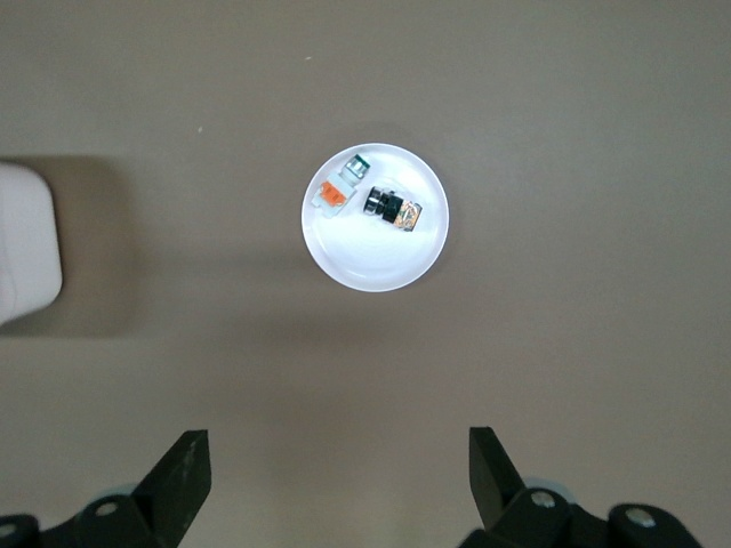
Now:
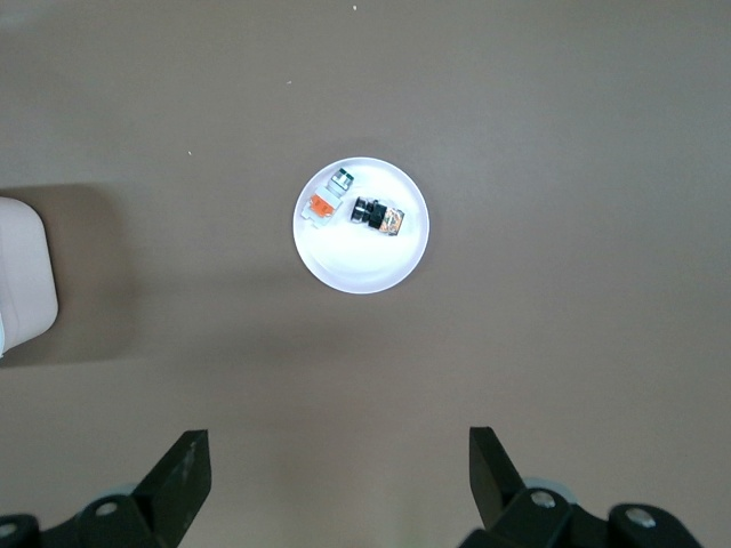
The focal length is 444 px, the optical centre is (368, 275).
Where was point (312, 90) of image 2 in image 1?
[332, 68]
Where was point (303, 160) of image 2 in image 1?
[317, 143]
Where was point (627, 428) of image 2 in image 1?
[655, 462]
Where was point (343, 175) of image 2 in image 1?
[358, 162]
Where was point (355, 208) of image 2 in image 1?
[369, 199]
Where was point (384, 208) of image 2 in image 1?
[400, 200]
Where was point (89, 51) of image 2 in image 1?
[104, 17]
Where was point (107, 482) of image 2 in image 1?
[103, 460]
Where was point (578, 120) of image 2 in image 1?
[628, 114]
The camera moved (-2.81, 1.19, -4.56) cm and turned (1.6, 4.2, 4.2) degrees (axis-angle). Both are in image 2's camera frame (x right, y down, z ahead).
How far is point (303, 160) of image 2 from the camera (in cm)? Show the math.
Match in image 1: (317, 143)
Lens distortion: small
Without the rotation = (317, 143) rotated by (-1.6, -4.2, -4.2) degrees = (275, 160)
Shift in x = 275 - 303 = -28 px
Pixels from centre = 275 - 368 = -93 px
Depth = (focal length * move right - pixels from centre * move ahead) / shift = (444 * (-2.81) - (-93) * (-4.56)) / (-28) = (-1247.64 - 424.08) / (-28) = -1671.72 / (-28) = 59.7 cm
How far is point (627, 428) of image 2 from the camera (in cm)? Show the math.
Match in image 1: (655, 462)
Lens distortion: small
Without the rotation = (655, 462) rotated by (-1.6, -4.2, -4.2) degrees = (626, 448)
Shift in y = 448 - 428 = 20 px
Pixels from centre = 448 - 275 = 173 px
Depth = (focal length * move down - pixels from centre * move ahead) / shift = (444 * 1.19 - 173 * (-4.56)) / 20 = (528.36 - (-788.88)) / 20 = 1317.24 / 20 = 65.9 cm
